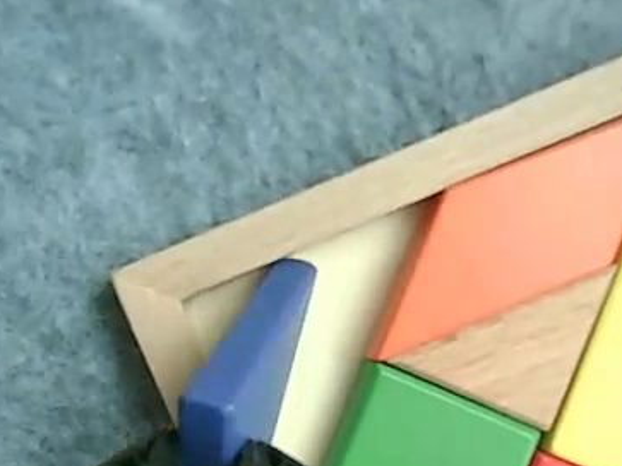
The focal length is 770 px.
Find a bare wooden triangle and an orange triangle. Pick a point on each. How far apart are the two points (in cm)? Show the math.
Bare wooden triangle: at (520, 355), depth ~ 14.6 cm
Orange triangle: at (528, 230), depth ~ 14.6 cm
Gap across the image ~ 2.4 cm
Depth gap = 14.6 - 14.6 = 0.0 cm
Distance = sqrt(gap across the image**2 + depth gap**2) = sqrt(2.4**2 + 0.0**2) = 2.4 cm
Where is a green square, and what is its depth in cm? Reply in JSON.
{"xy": [425, 458], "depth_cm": 14.4}
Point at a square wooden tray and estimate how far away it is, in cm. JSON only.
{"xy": [374, 191], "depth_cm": 14.3}
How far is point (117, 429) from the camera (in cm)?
14.7
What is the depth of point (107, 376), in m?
0.15
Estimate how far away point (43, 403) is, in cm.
14.5
